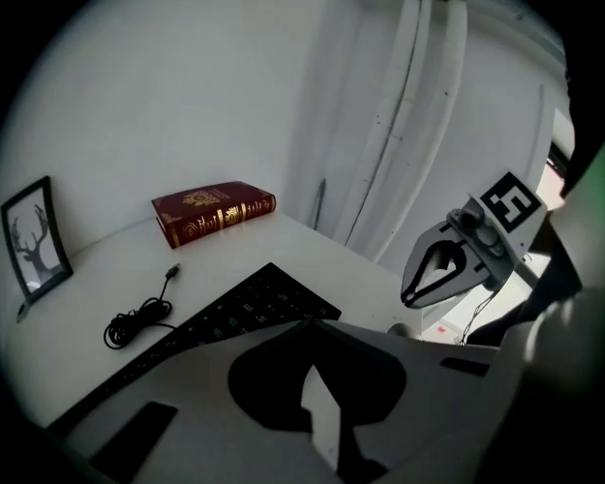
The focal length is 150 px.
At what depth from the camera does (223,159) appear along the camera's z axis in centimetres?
37.1

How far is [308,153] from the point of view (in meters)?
0.650

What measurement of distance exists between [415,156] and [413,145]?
4.1 cm

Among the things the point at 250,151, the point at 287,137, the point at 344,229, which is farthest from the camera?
the point at 344,229

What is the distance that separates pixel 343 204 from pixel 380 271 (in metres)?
0.632

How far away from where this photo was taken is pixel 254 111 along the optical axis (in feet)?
1.160

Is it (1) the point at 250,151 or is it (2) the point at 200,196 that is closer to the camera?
(2) the point at 200,196

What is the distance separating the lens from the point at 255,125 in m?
0.385

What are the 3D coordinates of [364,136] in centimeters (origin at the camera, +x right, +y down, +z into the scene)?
(30.7, -53.5, 60.7)

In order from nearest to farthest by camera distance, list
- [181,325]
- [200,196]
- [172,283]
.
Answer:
[181,325] < [172,283] < [200,196]

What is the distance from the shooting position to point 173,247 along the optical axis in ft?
0.711

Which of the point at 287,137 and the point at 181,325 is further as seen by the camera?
the point at 287,137

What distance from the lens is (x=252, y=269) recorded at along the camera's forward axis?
226 mm

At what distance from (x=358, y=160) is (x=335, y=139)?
18.2 centimetres

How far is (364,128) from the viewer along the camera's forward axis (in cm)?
58.8

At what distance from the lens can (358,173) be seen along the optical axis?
54.5 cm

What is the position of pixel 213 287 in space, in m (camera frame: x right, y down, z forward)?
(-0.125, 0.064, 0.183)

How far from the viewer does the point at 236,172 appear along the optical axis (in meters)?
0.432

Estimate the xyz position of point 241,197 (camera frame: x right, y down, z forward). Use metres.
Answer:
(-0.148, -0.107, 0.333)

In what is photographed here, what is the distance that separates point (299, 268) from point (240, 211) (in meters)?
0.188

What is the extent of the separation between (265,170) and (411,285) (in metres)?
0.567

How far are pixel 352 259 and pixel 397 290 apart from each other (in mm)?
110

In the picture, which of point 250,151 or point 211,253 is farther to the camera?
point 250,151
